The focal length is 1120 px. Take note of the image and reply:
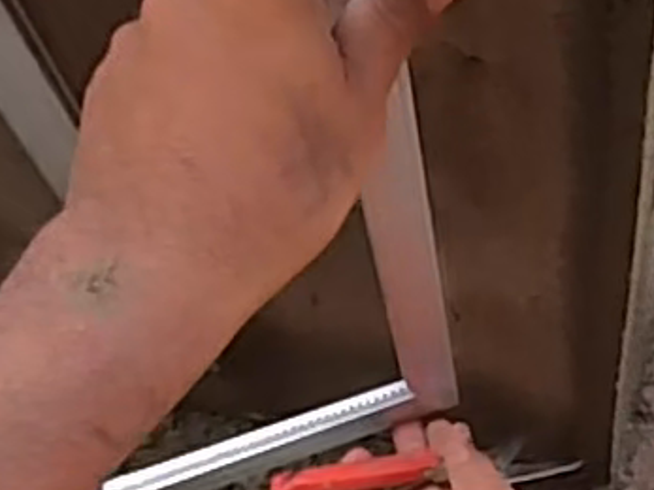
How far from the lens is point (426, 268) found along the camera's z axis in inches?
21.20

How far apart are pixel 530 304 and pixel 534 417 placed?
0.365ft

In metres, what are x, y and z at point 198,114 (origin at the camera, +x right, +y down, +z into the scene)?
(-0.034, -0.036, 0.345)

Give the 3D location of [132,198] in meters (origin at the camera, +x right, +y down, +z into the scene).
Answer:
(-0.051, -0.012, 0.338)

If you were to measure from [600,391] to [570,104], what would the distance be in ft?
0.808

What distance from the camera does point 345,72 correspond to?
0.360 metres

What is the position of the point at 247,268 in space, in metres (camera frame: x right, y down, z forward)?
(-0.021, 0.007, 0.337)

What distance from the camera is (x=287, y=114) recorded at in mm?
345

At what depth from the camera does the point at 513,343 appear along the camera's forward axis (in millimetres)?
614

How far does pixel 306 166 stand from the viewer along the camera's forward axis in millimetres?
351

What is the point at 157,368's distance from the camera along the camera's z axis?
0.312 metres

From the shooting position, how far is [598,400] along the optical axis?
2.103 ft

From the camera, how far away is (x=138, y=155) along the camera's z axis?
348 mm

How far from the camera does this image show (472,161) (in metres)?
0.493
